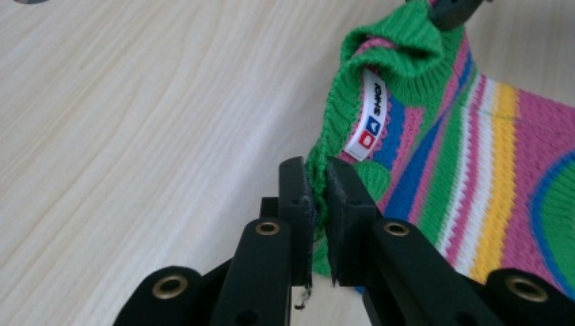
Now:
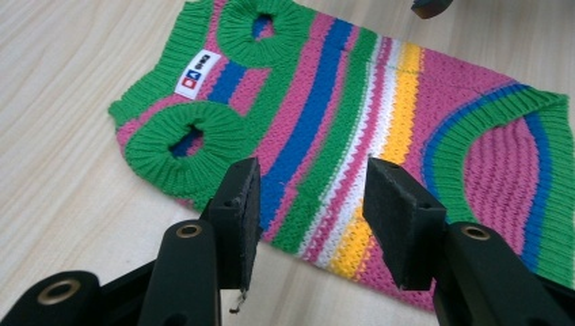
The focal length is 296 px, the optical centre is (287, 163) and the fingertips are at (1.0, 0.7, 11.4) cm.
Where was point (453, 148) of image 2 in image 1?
[562, 202]
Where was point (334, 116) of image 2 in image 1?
[434, 167]
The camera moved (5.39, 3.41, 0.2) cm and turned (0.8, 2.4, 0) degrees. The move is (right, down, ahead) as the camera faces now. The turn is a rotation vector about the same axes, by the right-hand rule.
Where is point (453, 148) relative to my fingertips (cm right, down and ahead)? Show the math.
Same point in image 1: (562, 202)
Lens distortion: small
With the camera's turn undone = (562, 202) rotated by (-0.8, -2.4, 0) degrees = (540, 205)
Parallax in x = 540 - 453 = 87 px
Pixels from centre = 540 - 287 = 253 px
Depth = (focal length * move right - pixels from centre * move ahead) / parallax = (296 * 5.39 - 253 * 0.2) / 87 = (1595.44 - 50.6) / 87 = 1544.84 / 87 = 17.8 cm
Right of the camera = (x - centre x) * depth / focal length = (453 - 287) * 17.8 / 296 = 10.0 cm
Down from the camera = (y - centre y) * depth / focal length = (148 - 163) * 17.8 / 296 = -0.9 cm
Offset = (right, down, depth) - fingertips = (10.0, -0.9, 17.8) - (1.0, 0.7, 11.4) = (9.0, -1.6, 6.4) cm
Is that point where the fingertips would close? no
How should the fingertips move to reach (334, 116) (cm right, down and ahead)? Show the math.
Same point in image 1: (434, 167)
Lens distortion: small
With the camera's turn undone = (434, 167) rotated by (-0.8, -2.4, 0) degrees = (419, 171)
Parallax in x = 419 - 334 = 85 px
Pixels from centre = 419 - 287 = 132 px
Depth = (focal length * move right - pixels from centre * move ahead) / parallax = (296 * 5.39 - 132 * 0.2) / 85 = (1595.44 - 26.4) / 85 = 1569.04 / 85 = 18.5 cm
Right of the camera = (x - centre x) * depth / focal length = (334 - 287) * 18.5 / 296 = 2.9 cm
Down from the camera = (y - centre y) * depth / focal length = (116 - 163) * 18.5 / 296 = -2.9 cm
Offset = (right, down, depth) - fingertips = (2.9, -2.9, 18.5) - (1.0, 0.7, 11.4) = (1.9, -3.6, 7.1) cm
Is that point where the fingertips would close? no
